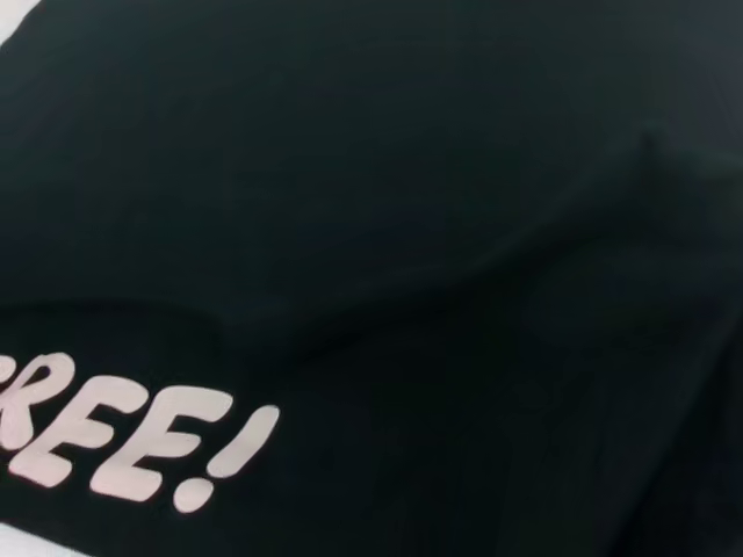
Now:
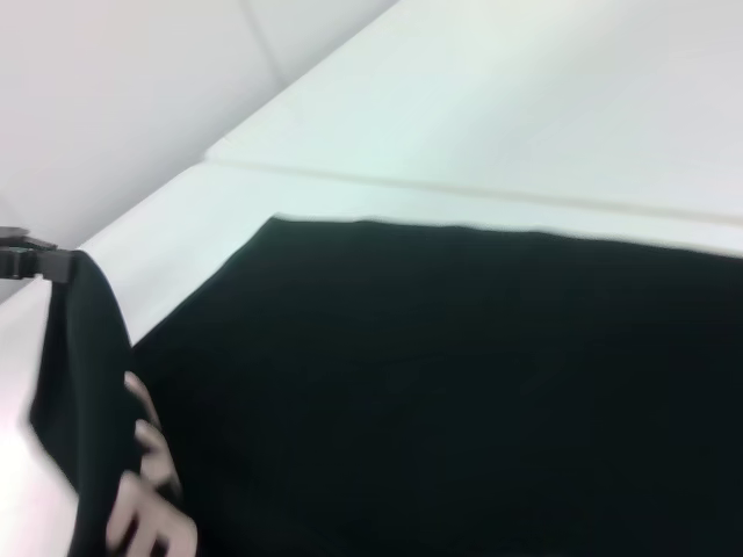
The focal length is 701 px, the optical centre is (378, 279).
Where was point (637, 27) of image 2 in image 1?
out of view
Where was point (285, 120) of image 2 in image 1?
out of view
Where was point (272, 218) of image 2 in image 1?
out of view
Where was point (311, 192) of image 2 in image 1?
out of view
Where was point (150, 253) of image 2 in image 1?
out of view
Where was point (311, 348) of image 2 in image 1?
out of view
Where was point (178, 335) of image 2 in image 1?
out of view
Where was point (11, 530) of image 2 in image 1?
out of view
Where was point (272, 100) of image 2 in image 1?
out of view
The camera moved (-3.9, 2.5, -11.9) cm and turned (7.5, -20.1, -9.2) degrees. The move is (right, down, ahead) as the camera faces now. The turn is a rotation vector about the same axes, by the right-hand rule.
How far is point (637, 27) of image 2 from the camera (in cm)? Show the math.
In image 1: out of view, so can't triangulate
Estimated depth ≈ 68.1 cm
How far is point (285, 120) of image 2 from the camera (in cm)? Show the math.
In image 1: out of view, so can't triangulate
Estimated depth ≈ 88.4 cm
